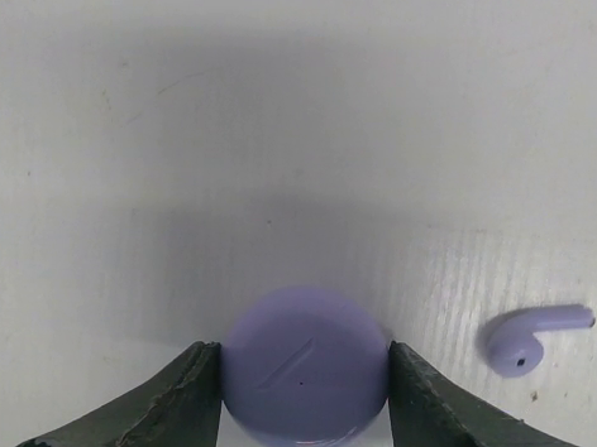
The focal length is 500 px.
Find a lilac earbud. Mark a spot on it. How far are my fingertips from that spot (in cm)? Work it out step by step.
Where the fingertips would meet: at (305, 354), depth ≈ 14.9 cm
Lilac earbud: at (514, 352), depth ≈ 13.7 cm
Ahead = object depth - fingertip depth = 13.7 - 14.9 = -1.2 cm
Right of the fingertips ≈ 5.8 cm
Down from the fingertips ≈ -0.2 cm
Straight-line distance = √(ahead² + right² + down²) = √((-1.2)² + 5.8² + (-0.2)²) = 5.9 cm
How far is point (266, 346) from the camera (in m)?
0.13
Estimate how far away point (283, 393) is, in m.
0.13
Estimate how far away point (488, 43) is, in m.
0.14
